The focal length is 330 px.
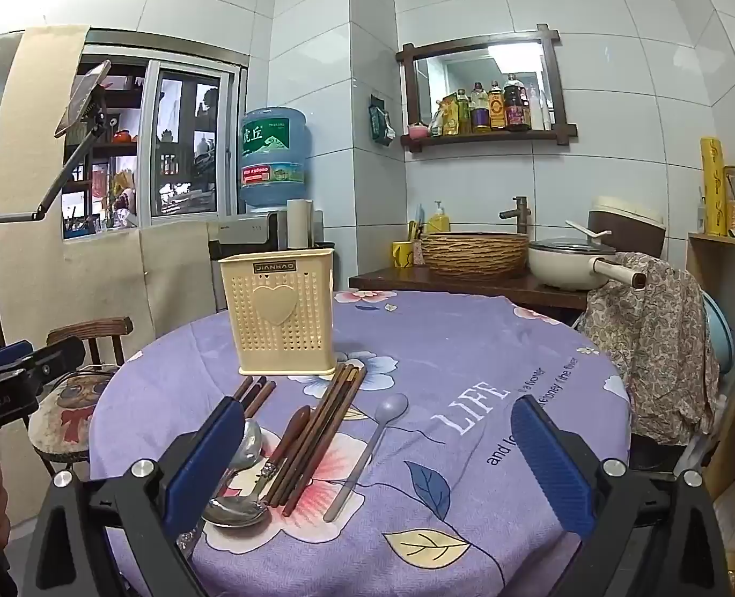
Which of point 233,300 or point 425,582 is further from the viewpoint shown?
point 233,300

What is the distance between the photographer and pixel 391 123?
1.33m

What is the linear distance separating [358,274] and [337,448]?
3.310 feet

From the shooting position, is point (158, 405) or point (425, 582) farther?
point (158, 405)

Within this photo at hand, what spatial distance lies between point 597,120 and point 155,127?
174.4 centimetres

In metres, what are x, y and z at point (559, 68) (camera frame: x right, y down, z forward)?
(0.799, -0.974, 0.961)

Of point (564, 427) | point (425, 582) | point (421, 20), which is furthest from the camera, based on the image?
point (421, 20)

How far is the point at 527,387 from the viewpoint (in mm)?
341

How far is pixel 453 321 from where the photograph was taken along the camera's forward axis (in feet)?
1.95

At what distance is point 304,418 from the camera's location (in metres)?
0.30

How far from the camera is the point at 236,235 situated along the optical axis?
45.27 inches

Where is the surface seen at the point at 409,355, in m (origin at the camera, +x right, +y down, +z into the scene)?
(0.059, 0.081, 0.464)

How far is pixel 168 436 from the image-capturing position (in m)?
0.27

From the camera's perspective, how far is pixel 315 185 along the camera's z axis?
4.165ft

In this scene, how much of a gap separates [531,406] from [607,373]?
37.4 cm

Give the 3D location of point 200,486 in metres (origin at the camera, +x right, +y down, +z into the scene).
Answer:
(-0.044, 0.049, 0.069)

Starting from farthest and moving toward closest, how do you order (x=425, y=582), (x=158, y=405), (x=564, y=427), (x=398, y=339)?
(x=398, y=339) → (x=158, y=405) → (x=564, y=427) → (x=425, y=582)

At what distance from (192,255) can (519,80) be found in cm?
152.9

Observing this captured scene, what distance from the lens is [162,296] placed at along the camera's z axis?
106.5 centimetres

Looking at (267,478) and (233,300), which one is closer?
(267,478)

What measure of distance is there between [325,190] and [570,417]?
3.873ft

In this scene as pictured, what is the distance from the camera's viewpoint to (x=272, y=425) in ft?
1.00

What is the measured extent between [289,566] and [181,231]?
49.04 inches
